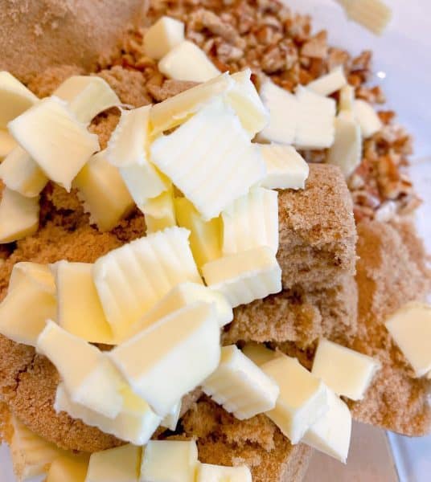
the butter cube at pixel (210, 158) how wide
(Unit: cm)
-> 1.7 centimeters.
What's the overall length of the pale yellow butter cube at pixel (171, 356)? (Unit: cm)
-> 1.9 centimeters.
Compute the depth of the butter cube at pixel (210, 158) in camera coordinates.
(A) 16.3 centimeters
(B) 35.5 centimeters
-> A
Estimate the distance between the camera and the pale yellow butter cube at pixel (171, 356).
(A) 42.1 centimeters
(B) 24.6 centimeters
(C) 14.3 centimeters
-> C
